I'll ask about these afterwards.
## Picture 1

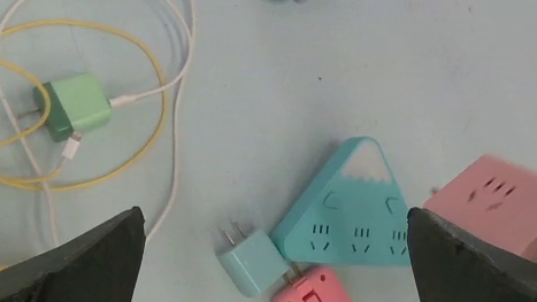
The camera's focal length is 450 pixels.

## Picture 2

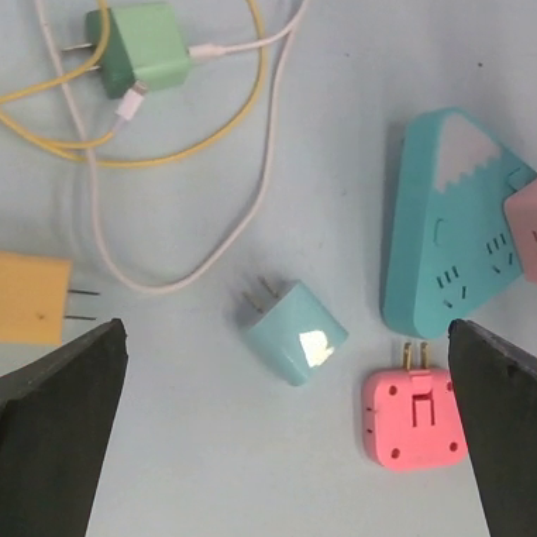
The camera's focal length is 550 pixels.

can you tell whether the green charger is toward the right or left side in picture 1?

left

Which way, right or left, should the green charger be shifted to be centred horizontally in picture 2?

right

